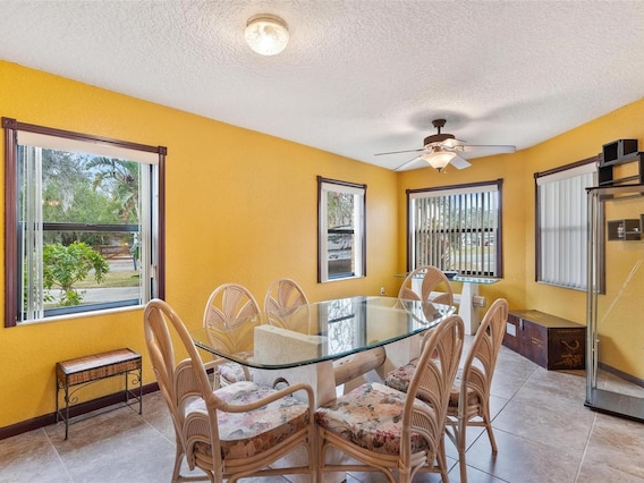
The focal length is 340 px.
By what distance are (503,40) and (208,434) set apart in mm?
2689

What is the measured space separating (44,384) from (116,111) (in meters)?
2.16

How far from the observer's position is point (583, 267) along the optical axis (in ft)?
12.4

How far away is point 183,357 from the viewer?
3239mm

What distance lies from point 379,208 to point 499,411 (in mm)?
3568

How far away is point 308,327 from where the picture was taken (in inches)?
93.0

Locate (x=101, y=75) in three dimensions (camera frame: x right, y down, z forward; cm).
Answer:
(-163, -123, 253)

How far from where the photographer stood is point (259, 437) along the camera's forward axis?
1.51m

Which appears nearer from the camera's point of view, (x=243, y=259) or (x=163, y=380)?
(x=163, y=380)

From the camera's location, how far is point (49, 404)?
8.18ft

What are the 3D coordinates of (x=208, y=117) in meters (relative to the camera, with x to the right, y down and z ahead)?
(-1.13, -1.23, 3.40)

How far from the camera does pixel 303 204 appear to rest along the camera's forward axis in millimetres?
4416

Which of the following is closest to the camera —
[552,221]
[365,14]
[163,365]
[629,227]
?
[163,365]

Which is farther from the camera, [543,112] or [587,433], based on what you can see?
[543,112]

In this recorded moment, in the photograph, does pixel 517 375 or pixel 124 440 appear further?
pixel 517 375

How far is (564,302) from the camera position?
4.00 m

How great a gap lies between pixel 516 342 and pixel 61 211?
4800 mm

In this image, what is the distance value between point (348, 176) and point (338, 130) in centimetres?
130

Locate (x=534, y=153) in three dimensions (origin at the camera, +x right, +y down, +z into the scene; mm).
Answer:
(2777, -1150, 4499)

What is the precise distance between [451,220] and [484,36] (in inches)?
146

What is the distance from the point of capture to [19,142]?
237 centimetres

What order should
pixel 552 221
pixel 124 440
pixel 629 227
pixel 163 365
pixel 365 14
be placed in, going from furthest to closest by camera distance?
pixel 552 221, pixel 629 227, pixel 124 440, pixel 365 14, pixel 163 365

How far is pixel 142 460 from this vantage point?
208cm
